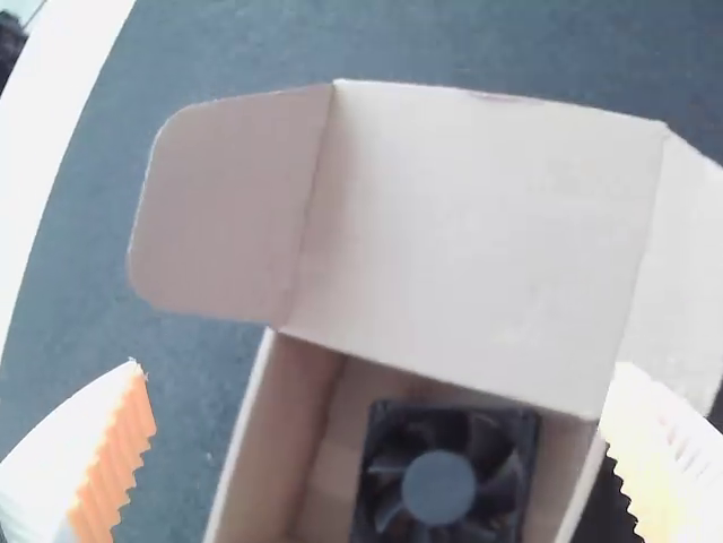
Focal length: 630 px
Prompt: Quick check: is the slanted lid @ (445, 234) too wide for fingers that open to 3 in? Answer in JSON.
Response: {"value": true}

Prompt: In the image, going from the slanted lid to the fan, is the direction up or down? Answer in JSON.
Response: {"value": "down"}

